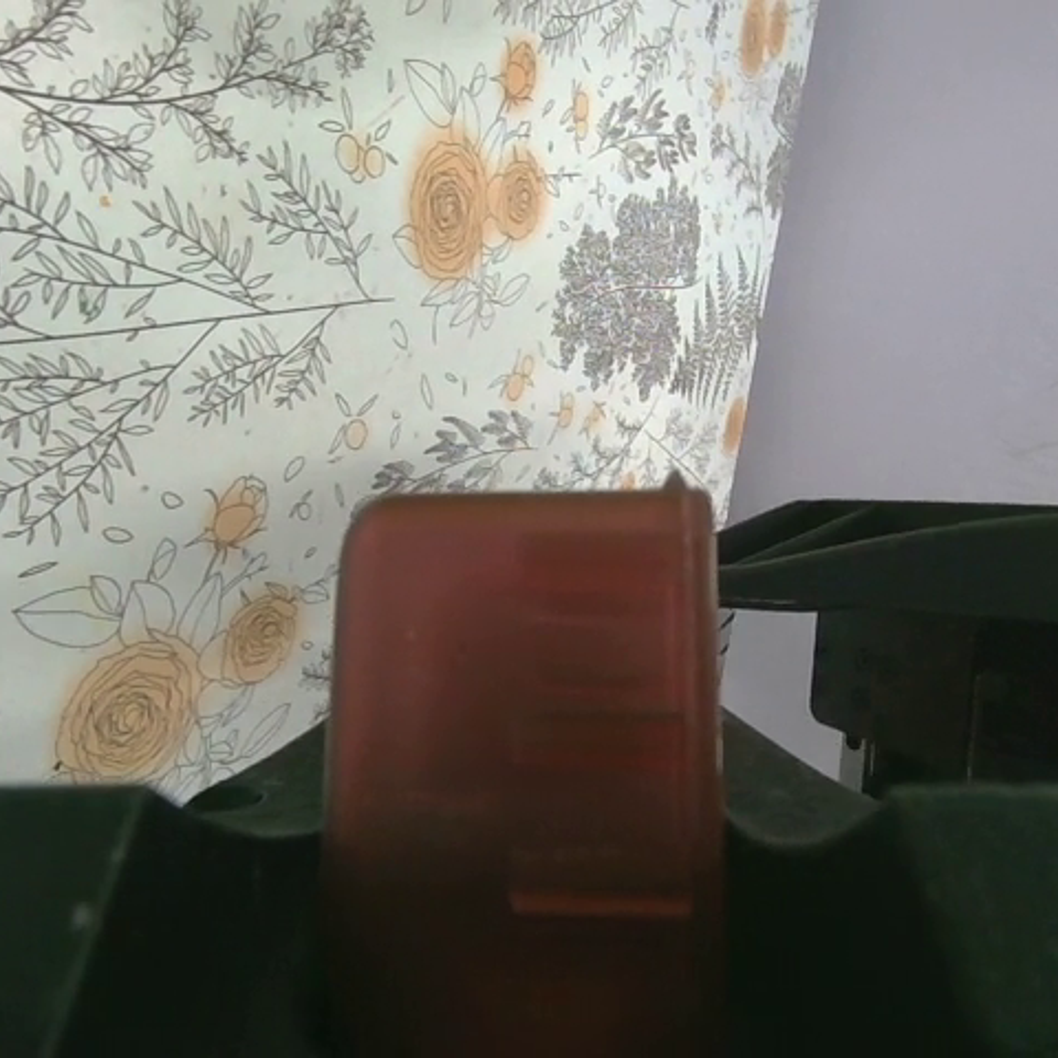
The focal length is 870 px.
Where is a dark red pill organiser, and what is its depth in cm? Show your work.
Pixel: (523, 869)
Edge pixels: (331, 772), (719, 772)
Apparent size = 719 - 331 = 388 px
Physical size ≈ 3.1 cm
Distance = focal length · physical size / apparent size = 870 · 3.1 / 388 = 7.0 cm
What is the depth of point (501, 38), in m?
0.269
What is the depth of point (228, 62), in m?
0.188
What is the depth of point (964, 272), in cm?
56.2
